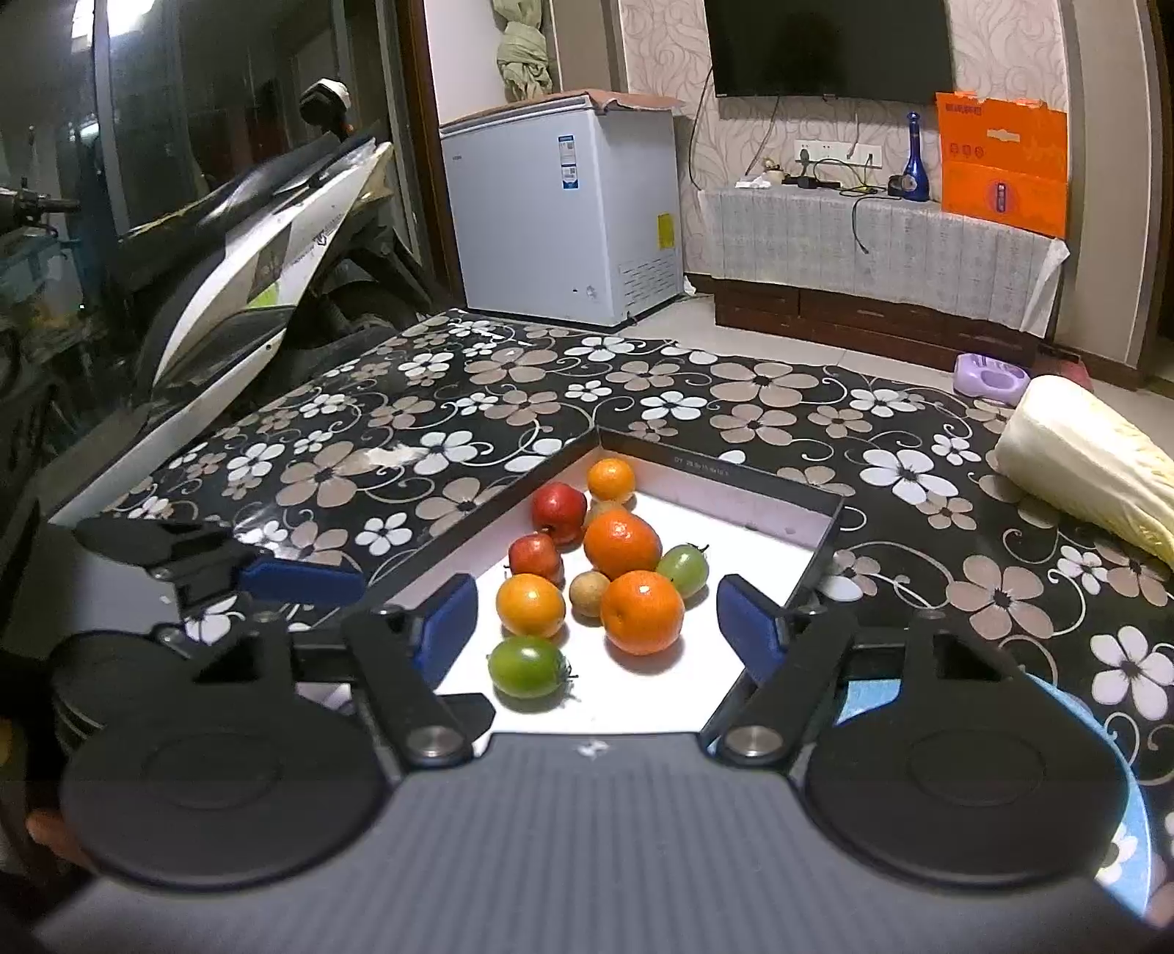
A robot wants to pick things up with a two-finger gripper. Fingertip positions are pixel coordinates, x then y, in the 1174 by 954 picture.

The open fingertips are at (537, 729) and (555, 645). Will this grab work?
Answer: Yes

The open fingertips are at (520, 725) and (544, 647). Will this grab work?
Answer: Yes

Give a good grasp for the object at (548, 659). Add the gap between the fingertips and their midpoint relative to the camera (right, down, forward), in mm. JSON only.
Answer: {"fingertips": [[462, 674], [610, 693]], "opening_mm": 73, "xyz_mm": [-30, 109, 237]}

